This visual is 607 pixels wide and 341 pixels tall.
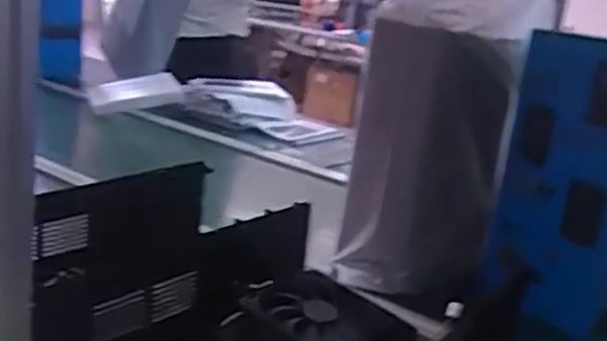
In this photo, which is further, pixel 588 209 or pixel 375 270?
pixel 375 270

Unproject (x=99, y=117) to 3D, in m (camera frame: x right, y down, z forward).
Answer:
(-0.494, -0.129, 1.731)

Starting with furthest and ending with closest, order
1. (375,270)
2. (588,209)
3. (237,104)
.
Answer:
(237,104), (375,270), (588,209)

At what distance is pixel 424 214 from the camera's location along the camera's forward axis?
100.5cm

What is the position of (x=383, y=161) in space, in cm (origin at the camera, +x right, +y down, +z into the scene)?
(11.1, -1.3, 97.8)

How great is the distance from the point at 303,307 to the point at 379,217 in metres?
0.301

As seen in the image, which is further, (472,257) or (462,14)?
(472,257)

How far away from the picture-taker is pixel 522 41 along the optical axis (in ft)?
2.998

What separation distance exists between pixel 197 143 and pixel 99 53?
34.16 inches

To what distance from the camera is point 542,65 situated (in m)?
0.893

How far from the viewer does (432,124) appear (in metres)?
0.954

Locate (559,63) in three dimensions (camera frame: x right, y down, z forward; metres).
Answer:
(0.317, -0.133, 0.868)

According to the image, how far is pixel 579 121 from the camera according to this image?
2.846 ft

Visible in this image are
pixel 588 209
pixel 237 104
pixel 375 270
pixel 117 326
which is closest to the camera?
pixel 117 326

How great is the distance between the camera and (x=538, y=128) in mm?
916

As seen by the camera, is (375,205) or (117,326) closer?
(117,326)

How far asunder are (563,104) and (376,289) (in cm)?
34.6

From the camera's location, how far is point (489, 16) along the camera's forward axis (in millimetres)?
862

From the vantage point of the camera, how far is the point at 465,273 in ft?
3.272

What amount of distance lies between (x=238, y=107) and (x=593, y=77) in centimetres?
105.8

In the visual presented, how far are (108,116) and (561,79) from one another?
115.8 centimetres

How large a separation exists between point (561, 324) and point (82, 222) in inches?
24.33

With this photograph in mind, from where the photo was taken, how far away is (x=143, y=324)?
0.693 m
